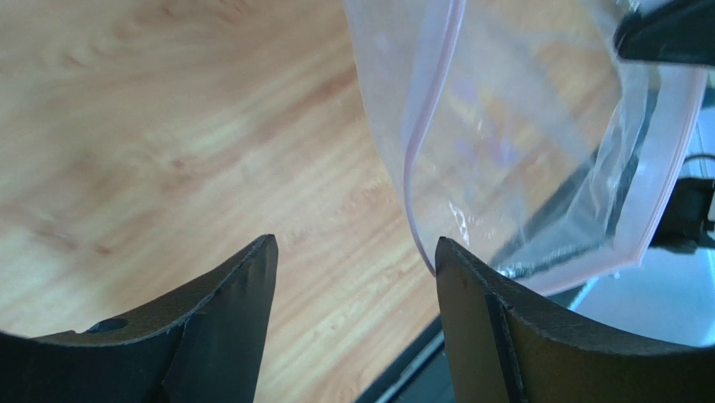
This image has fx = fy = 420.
Q: How much distance separates the camera from the spot at pixel (305, 245) in metres? No need to be exact.
A: 0.37 m
Q: What depth would a depth sensor at the camera report for the spot at pixel (378, 230) in metres? No need to be exact.
A: 0.41 m
Q: Give the 3D distance separating the spot at pixel (305, 245) and the spot at pixel (25, 385). Give it in metres. No need to be exact.
A: 0.33 m
Q: which is nearer, the spot at pixel (25, 385) or the spot at pixel (437, 375)
A: the spot at pixel (25, 385)
Q: Please compute the straight-line distance between the spot at pixel (130, 285) and the spot at pixel (265, 117). Give it in metres. No need to be exact.
A: 0.16 m
